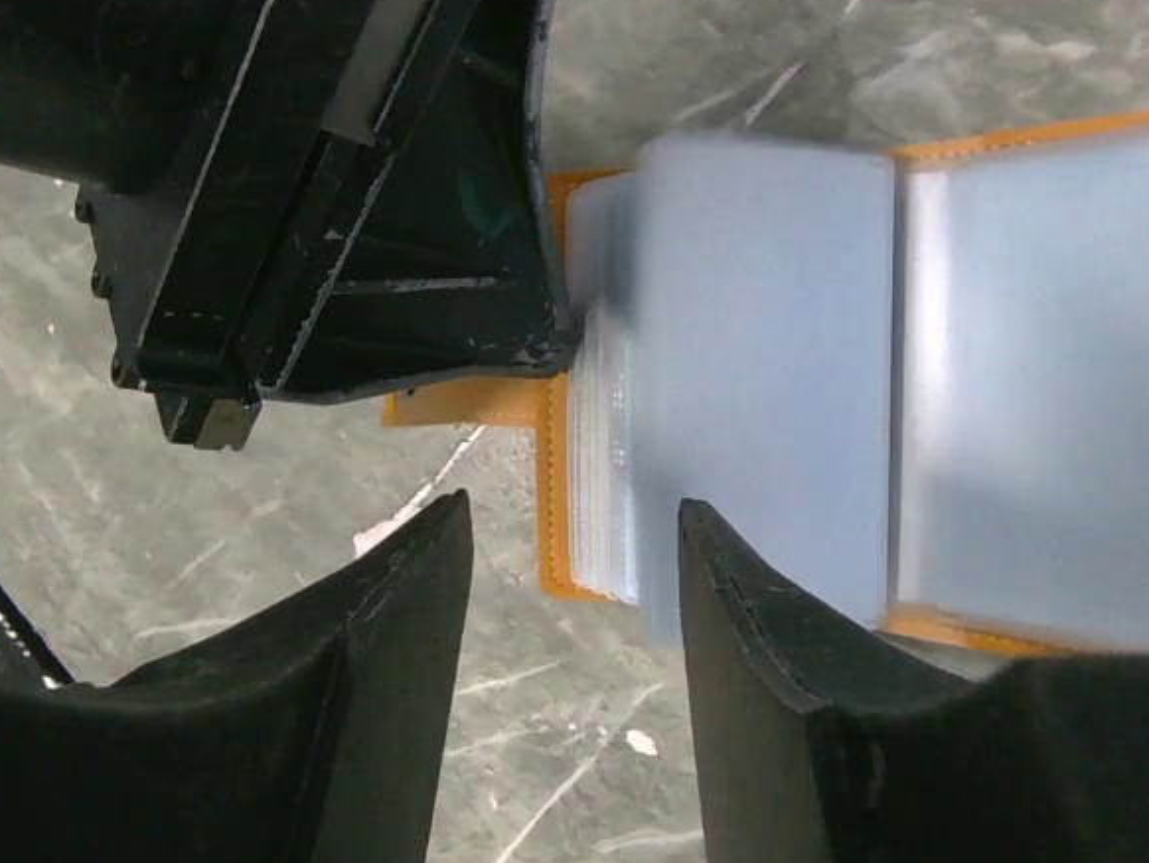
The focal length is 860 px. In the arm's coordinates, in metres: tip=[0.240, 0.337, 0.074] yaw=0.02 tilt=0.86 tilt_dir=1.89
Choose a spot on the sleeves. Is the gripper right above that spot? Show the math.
Sleeves: at (1063, 372)
Spot straight below the gripper: (642, 483)
Gap right in the picture: about 0.083 m
Gap up in the picture: about 0.025 m
Picture right, in the arm's axes = (cos(yaw), sin(yaw)) = (cos(0.02), sin(0.02)) = (1.000, 0.020)
Picture up, in the arm's axes = (-sin(yaw), cos(yaw)) = (-0.020, 1.000)
Move = gap right * picture right + gap up * picture up = 0.083 * (1.000, 0.020) + 0.025 * (-0.020, 1.000) = (0.083, 0.027) m
Target = tip + move = (0.240, 0.337) + (0.083, 0.027) = (0.323, 0.364) m
Distance to move = sqrt(0.083^2 + 0.027^2) = 0.087 m
Lined up (within 0.02 m)? 0.087 >= 0.02, so no
